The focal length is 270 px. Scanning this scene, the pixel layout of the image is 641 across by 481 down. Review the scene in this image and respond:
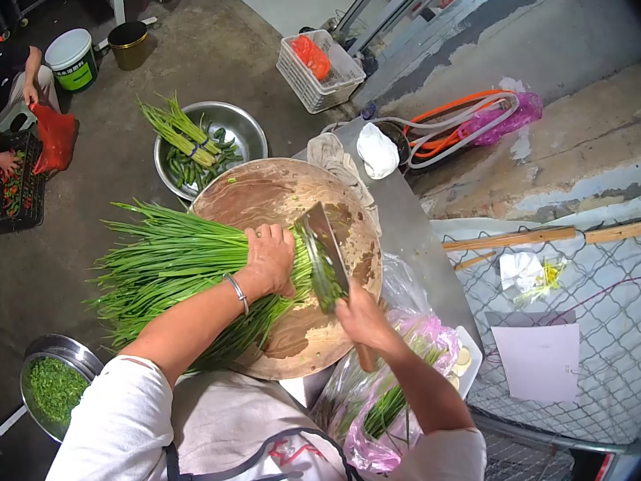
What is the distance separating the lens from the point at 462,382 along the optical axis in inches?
31.76

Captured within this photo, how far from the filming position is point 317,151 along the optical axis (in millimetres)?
697

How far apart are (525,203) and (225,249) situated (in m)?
0.857

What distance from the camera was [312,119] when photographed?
161.8 cm

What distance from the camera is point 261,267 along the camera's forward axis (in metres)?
0.400

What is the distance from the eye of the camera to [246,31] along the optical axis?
1495mm

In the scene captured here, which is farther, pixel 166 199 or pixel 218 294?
pixel 166 199

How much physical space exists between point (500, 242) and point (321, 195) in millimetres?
701

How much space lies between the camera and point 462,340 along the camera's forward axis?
2.573ft

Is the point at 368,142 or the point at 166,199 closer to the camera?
the point at 368,142

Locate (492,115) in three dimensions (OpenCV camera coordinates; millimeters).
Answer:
(823, -570, 980)

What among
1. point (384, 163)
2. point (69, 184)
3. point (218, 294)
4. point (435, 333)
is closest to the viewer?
point (218, 294)

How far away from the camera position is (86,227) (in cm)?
97.4

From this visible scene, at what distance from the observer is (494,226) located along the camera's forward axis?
31.51 inches

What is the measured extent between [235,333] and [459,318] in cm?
87.5

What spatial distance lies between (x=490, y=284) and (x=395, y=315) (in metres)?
0.571

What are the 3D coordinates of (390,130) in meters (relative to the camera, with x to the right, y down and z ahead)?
(0.443, -0.669, 1.541)

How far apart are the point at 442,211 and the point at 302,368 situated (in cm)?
79.7

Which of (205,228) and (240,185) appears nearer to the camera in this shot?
(205,228)

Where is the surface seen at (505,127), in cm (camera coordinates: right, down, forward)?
(87.4, -50.9, 95.8)

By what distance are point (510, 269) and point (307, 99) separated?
1.445 meters

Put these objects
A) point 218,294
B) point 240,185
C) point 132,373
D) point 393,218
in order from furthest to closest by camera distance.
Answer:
point 393,218 > point 240,185 > point 218,294 > point 132,373

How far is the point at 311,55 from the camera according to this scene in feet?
4.292
